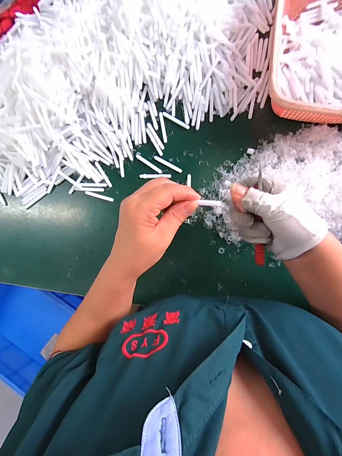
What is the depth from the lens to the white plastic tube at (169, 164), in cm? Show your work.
Edge pixels: (153, 156), (182, 172)
Real span parallel to the image plane ≈ 6.0 cm
Apparent span = √((182 - 153)² + (172 - 156)²) = 33 px
Focal length ≈ 220 px
Distance from the camera = focal length × real span / apparent span = 220 × 6.0 / 33 = 40.0 cm
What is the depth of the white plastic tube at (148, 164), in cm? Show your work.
Edge pixels: (135, 155), (161, 172)
Real span parallel to the image plane ≈ 5.9 cm
Apparent span = √((161 - 135)² + (172 - 155)²) = 31 px
Distance from the camera = focal length × real span / apparent span = 220 × 5.9 / 31 = 41.9 cm
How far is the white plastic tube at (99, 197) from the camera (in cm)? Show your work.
Edge pixels: (85, 191), (113, 200)
Real span parallel to the image plane ≈ 5.9 cm
Apparent span = √((113 - 85)² + (200 - 191)²) = 29 px
Distance from the camera = focal length × real span / apparent span = 220 × 5.9 / 29 = 44.8 cm
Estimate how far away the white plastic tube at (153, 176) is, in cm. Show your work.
Edge pixels: (139, 176), (171, 176)
Real span parallel to the image plane ≈ 6.1 cm
Apparent span = 171 - 139 = 32 px
Distance from the camera = focal length × real span / apparent span = 220 × 6.1 / 32 = 41.9 cm
